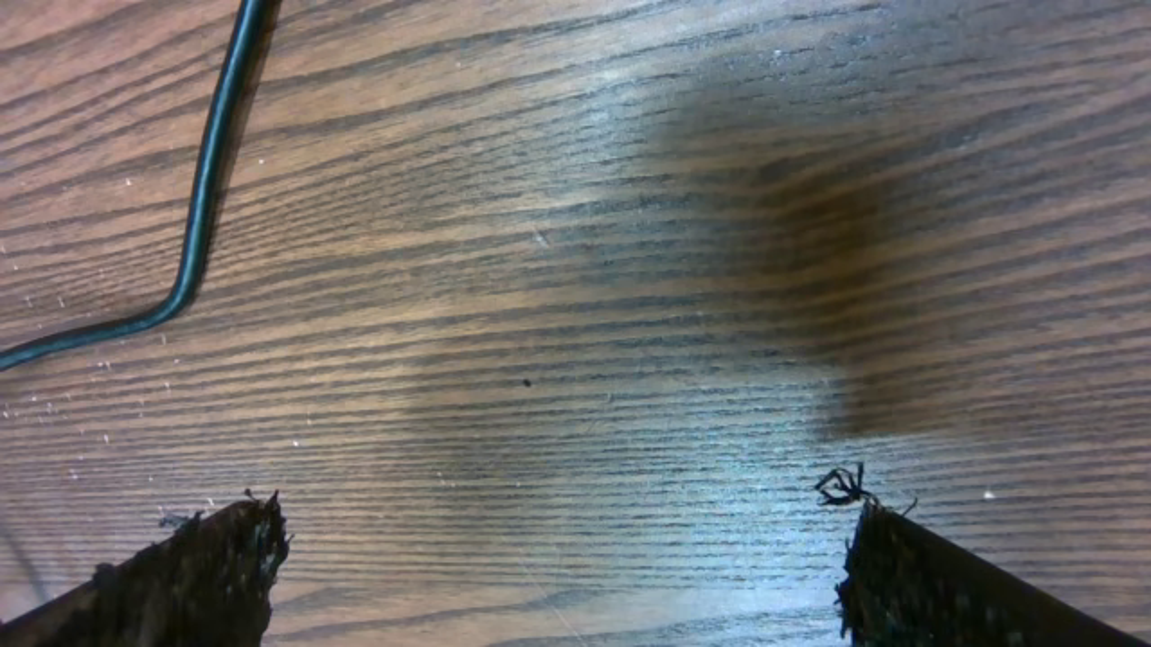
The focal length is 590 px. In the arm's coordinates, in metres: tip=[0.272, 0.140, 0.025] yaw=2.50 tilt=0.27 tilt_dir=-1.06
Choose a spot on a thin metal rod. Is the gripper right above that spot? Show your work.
Thin metal rod: at (54, 347)
Spot straight below the gripper: (610, 431)
Gap right in the image ~ -0.161 m
Gap up in the image ~ 0.002 m
Image right, in the arm's axes = (cos(yaw), sin(yaw)) = (cos(2.50), sin(2.50)) = (-0.801, 0.598)
Image up, in the arm's axes = (-sin(yaw), cos(yaw)) = (-0.598, -0.801)
Move = gap right * image right + gap up * image up = -0.161 * (-0.801, 0.598) + 0.002 * (-0.598, -0.801) = (0.128, -0.098) m
Goal = tip + move = (0.272, 0.140) + (0.128, -0.098) = (0.400, 0.042) m
Distance to move = sqrt(0.128**2 + (-0.098)**2) = 0.161 m
Lined up (within 0.02 m)? 0.161 >= 0.02, so no
